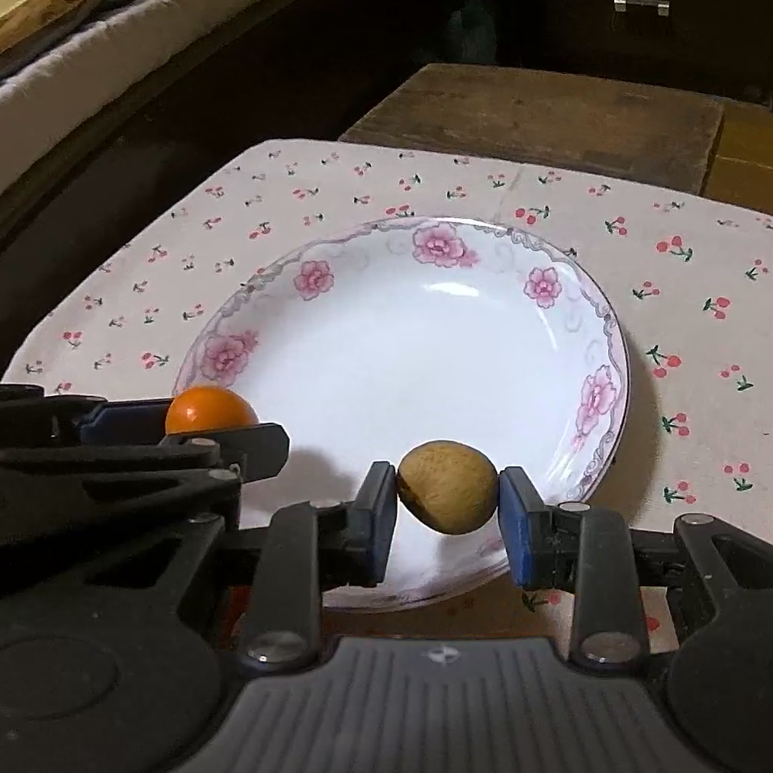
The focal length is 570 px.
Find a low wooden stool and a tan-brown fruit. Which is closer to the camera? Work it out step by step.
Low wooden stool: at (552, 122), depth ≈ 39.0 cm
Tan-brown fruit: at (447, 485), depth ≈ 13.5 cm
Compare the depths: 13.5 < 39.0
Closer to the camera: tan-brown fruit
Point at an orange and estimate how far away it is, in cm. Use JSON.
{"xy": [209, 411], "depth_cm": 17.8}
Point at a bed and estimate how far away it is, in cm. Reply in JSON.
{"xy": [17, 14], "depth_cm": 27.7}
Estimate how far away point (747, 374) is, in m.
0.22
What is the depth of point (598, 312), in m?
0.22
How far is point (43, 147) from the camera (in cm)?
31.9
